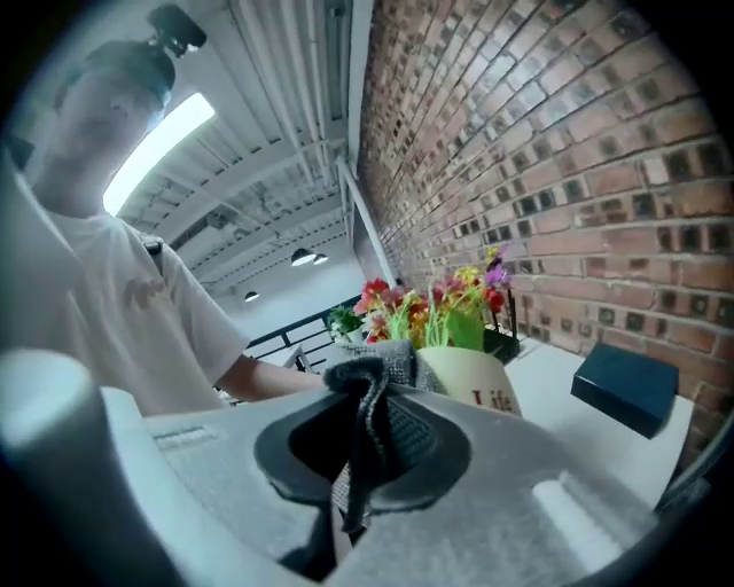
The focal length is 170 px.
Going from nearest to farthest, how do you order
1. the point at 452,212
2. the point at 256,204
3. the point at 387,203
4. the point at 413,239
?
1. the point at 452,212
2. the point at 413,239
3. the point at 387,203
4. the point at 256,204

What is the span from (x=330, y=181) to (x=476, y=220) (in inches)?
88.03

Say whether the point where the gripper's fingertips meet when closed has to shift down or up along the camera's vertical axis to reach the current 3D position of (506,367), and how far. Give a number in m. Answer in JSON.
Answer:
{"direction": "down", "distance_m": 0.173}

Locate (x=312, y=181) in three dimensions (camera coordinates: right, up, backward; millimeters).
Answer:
(-729, 1487, -1952)

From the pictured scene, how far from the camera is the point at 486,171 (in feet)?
1.370

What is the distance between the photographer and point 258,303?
4.028 meters

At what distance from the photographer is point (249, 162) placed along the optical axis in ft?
4.550

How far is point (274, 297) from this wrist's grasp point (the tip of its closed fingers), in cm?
466.2

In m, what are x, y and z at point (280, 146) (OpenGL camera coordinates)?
(-0.953, 1.623, -1.405)

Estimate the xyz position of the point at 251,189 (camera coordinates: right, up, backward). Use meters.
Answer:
(-1.653, 1.510, -1.953)

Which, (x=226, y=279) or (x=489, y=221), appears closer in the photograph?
(x=489, y=221)

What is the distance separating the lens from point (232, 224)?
2.059m

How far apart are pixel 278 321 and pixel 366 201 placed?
3696 millimetres

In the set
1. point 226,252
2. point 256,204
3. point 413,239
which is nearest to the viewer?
point 413,239

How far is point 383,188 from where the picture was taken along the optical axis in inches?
51.20

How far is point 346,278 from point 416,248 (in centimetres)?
333.0

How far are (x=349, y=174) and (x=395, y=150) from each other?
0.923m

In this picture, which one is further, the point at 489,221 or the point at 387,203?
the point at 387,203

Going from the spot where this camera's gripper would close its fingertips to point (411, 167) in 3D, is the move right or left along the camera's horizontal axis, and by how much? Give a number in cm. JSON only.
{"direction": "right", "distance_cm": 23.6}

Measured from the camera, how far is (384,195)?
1339 millimetres

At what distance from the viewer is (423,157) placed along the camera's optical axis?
666mm

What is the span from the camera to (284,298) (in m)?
4.177

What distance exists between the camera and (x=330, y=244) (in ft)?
13.895

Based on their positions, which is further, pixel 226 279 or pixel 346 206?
pixel 226 279

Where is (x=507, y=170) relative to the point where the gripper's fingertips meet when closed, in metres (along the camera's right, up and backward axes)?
(0.400, 0.412, -0.243)

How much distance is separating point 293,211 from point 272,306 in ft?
7.844

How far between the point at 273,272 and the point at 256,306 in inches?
39.50
